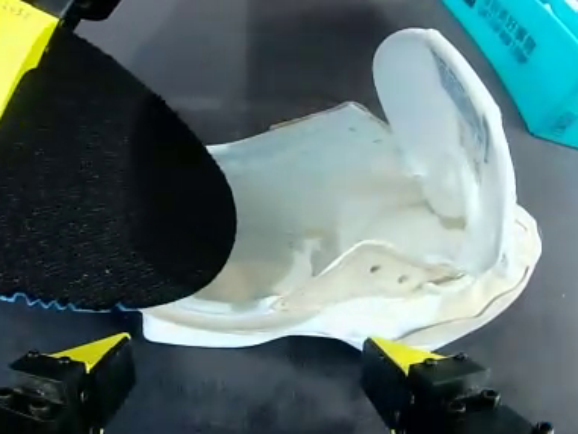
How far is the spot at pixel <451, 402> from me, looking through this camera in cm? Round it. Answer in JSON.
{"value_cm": 6}

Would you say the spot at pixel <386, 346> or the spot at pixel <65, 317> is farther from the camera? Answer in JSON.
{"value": "spot at pixel <65, 317>"}

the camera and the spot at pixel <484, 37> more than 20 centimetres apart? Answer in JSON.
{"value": true}

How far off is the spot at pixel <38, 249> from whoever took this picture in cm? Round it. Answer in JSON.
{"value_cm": 5}

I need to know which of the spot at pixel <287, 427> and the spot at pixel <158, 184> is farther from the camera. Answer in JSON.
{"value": "spot at pixel <287, 427>"}

